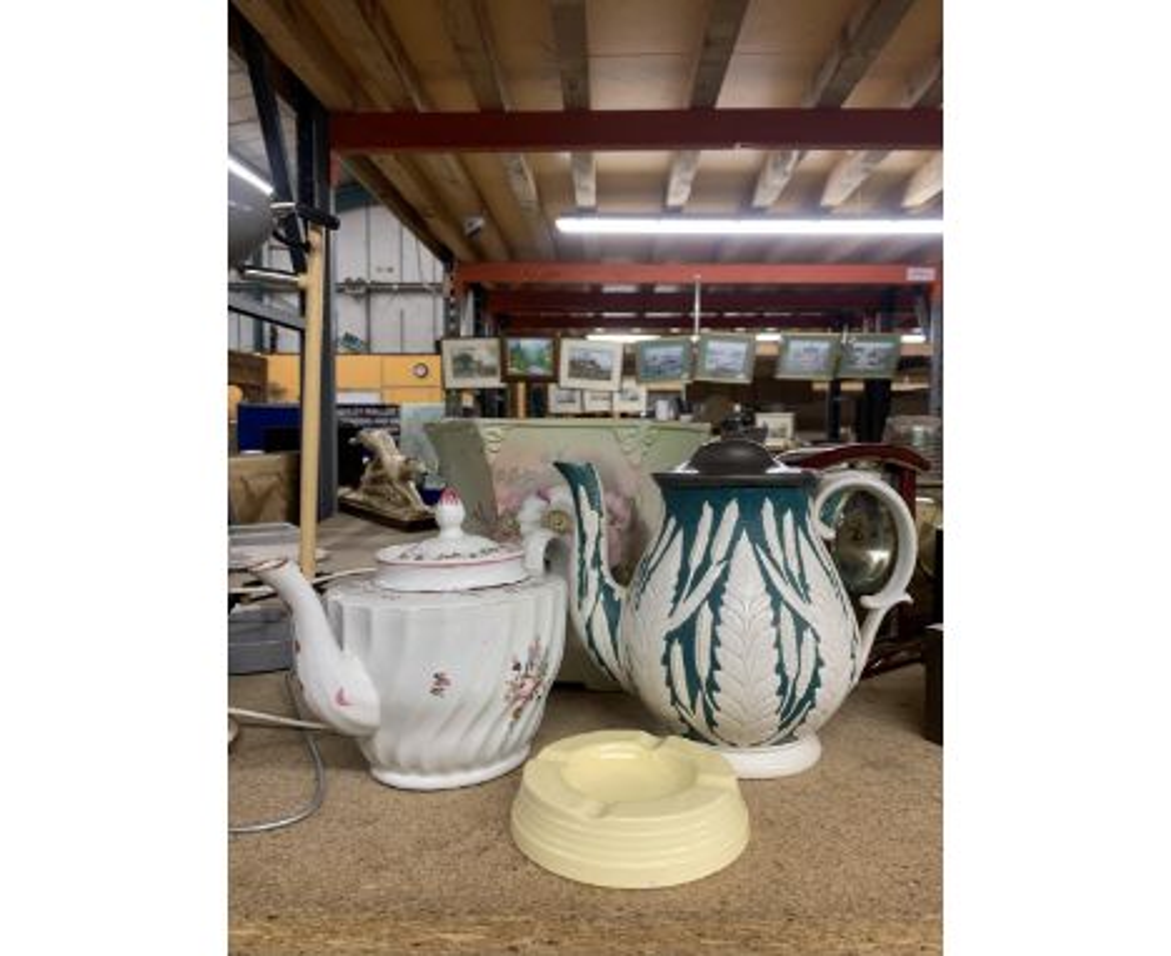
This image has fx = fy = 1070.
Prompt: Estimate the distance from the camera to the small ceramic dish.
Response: 0.611 m.

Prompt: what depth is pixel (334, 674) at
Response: 0.673 m.

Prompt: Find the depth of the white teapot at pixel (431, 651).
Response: 0.676 m.

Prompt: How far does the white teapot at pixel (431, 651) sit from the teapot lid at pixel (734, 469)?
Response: 0.236 m.

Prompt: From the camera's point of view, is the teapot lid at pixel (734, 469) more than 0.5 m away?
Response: Yes.

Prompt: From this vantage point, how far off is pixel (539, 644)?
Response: 0.721 m.

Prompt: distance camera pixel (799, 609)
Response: 0.698 m.

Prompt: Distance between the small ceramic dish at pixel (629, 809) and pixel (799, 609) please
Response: 0.177 m.

